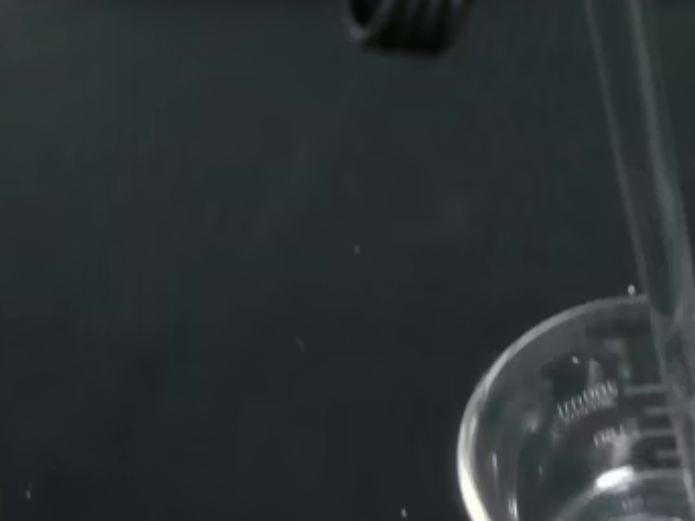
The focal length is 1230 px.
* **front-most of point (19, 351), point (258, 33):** Point (19, 351).
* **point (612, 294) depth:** 365mm.
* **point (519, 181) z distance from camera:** 404mm.
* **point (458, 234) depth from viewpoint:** 397mm.
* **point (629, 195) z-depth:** 385mm.
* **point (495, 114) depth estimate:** 429mm.
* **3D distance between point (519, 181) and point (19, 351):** 177mm.
